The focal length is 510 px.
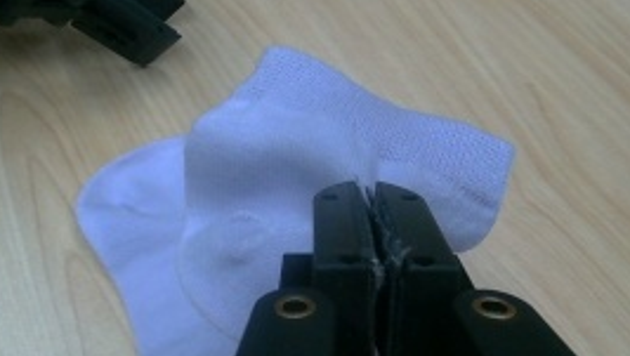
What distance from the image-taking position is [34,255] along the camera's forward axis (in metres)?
0.193

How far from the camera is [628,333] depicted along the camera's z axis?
0.198m

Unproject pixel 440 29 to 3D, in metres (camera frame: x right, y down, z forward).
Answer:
(0.066, -0.078, 0.276)

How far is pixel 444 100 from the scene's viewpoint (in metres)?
0.251

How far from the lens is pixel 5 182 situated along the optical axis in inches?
8.20

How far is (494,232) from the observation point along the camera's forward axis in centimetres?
21.5

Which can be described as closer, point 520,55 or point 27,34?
point 27,34

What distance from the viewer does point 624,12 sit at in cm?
29.7

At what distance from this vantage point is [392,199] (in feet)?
0.326

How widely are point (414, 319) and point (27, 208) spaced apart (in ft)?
0.596

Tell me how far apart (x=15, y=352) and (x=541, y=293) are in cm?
19.8

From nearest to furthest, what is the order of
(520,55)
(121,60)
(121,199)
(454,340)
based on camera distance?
(454,340), (121,199), (121,60), (520,55)

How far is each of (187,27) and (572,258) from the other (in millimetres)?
209

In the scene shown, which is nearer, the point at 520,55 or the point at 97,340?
the point at 97,340

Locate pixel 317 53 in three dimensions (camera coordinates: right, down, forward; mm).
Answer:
(1, -62, 259)

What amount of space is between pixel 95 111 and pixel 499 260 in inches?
7.31

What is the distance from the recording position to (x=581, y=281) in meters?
0.208

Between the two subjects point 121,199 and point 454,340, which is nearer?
point 454,340

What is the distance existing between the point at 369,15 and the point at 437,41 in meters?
0.039

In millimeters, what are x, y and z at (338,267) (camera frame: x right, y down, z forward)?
(3, 13, 75)

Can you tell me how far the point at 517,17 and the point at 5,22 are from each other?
24.7cm

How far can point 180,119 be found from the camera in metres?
0.232

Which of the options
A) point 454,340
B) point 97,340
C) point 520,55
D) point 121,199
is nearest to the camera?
point 454,340
